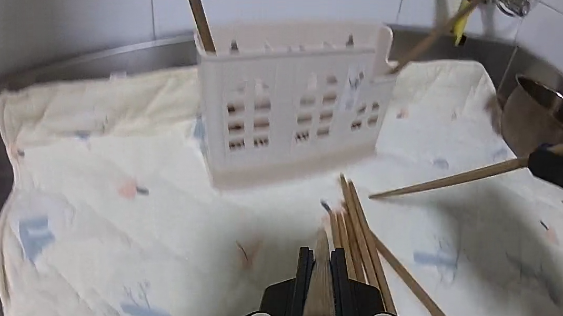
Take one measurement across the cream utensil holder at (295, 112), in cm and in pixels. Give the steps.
Real size ≈ 15.1 cm
Edges: (292, 22), (305, 173)
Size in pixels = √((305 − 292)² + (173 − 22)²) = 152 px
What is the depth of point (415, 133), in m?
0.429
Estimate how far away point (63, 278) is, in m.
0.203
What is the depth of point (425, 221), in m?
0.317
